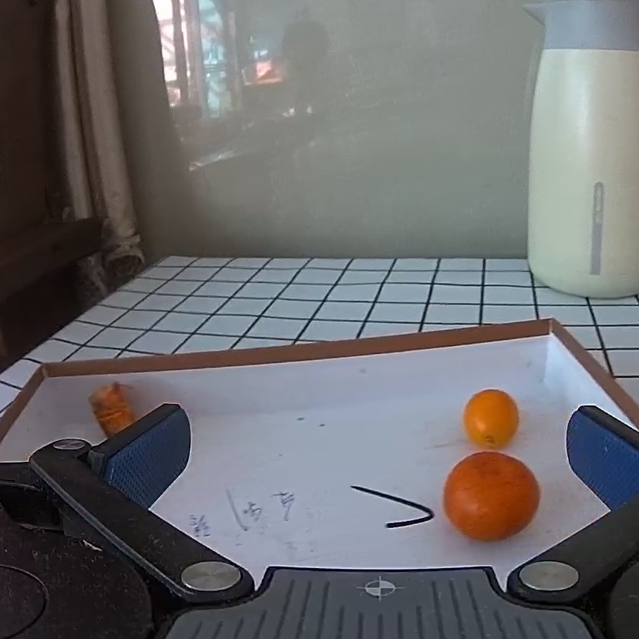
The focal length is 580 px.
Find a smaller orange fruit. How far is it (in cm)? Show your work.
Position in the image: (489, 417)
Edge pixels: (462, 419), (519, 419)
Apparent size = 519 − 462 = 57 px
Real size ≈ 3.1 cm
Distance = focal length × real size ÷ apparent size = 580 × 3.1 ÷ 57 = 31.5 cm
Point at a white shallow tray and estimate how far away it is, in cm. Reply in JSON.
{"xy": [593, 367], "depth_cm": 30.2}
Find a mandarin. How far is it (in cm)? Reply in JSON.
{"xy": [489, 494], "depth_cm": 22.8}
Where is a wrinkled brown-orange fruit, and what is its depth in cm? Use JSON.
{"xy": [111, 407], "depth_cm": 30.5}
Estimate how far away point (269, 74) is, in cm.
62.1
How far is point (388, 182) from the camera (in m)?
0.634
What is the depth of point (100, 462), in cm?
9.3
